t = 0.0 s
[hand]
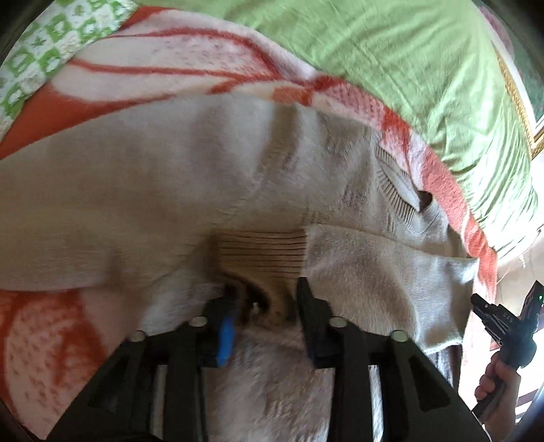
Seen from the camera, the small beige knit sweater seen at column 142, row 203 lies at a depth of 12.5 cm.
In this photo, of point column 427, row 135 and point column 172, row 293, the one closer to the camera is point column 172, row 293.
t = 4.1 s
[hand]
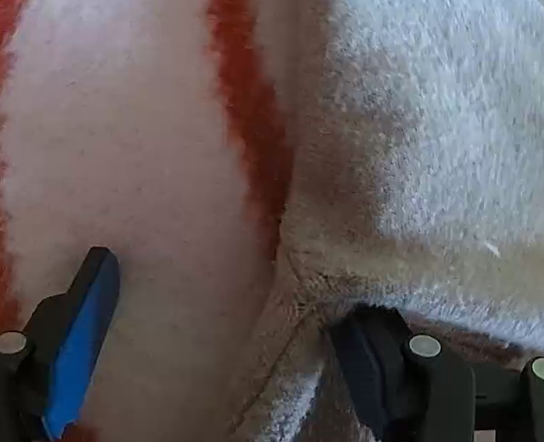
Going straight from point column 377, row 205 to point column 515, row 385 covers 5.7 cm.
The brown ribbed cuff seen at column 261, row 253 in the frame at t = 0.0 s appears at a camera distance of 12.6 cm.
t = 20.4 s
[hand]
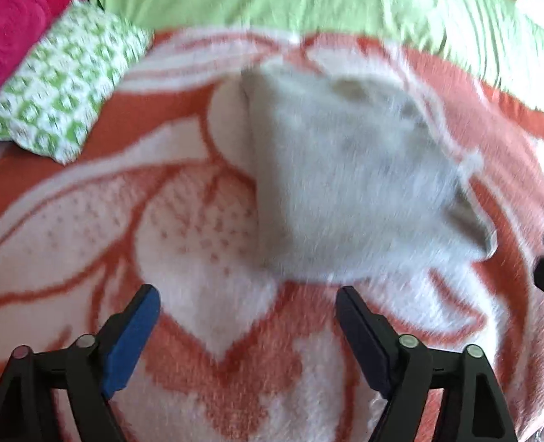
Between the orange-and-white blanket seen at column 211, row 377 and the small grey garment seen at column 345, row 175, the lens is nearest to the orange-and-white blanket.
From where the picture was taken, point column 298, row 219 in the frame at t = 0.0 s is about 16.4 cm away.
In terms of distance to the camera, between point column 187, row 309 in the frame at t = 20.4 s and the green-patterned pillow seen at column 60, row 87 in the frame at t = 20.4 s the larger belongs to the green-patterned pillow seen at column 60, row 87 in the frame at t = 20.4 s.
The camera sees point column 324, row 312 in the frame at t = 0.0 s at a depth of 8.6 cm.
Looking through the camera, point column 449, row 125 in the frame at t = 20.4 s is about 38.9 cm away.
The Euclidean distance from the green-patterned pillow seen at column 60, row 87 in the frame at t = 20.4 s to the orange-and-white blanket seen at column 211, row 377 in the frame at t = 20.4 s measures 46.2 cm.
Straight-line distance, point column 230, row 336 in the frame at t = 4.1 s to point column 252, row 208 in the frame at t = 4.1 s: 3.6 cm.
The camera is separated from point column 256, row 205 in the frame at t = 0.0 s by 15.3 cm.
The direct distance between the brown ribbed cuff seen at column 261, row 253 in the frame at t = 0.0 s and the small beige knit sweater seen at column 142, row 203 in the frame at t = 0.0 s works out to 8.8 cm.
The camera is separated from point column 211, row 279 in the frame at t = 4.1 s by 11.4 cm.
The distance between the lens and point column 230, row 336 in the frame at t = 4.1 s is 11.3 cm.
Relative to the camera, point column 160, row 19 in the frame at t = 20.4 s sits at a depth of 40.9 cm.
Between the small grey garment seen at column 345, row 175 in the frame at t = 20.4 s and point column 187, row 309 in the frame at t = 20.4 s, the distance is 18.1 cm.
